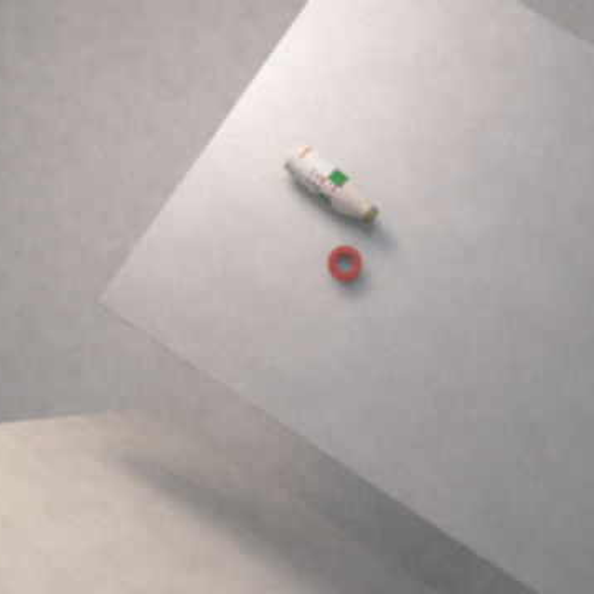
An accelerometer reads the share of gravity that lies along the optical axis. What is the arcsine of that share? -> ~81°
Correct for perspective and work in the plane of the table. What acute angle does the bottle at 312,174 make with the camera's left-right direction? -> ~39°
